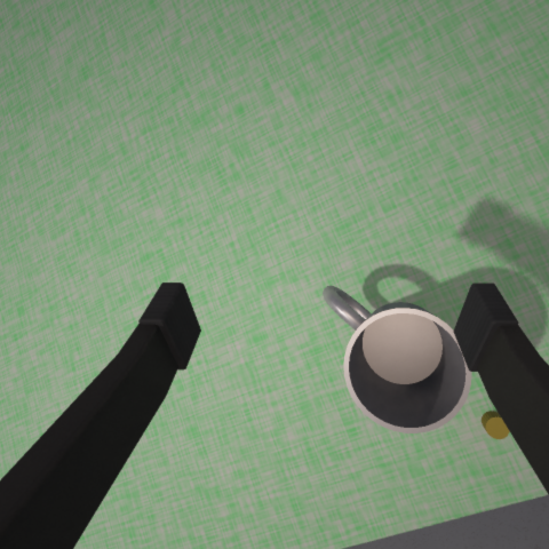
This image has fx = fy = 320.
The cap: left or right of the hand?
right

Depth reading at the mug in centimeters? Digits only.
26.2

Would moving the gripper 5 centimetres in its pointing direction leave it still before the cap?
no

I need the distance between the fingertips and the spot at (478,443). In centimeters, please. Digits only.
22.0

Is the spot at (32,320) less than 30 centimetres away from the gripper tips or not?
no

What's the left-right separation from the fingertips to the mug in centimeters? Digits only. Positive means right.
6.4

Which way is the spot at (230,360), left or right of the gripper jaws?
left

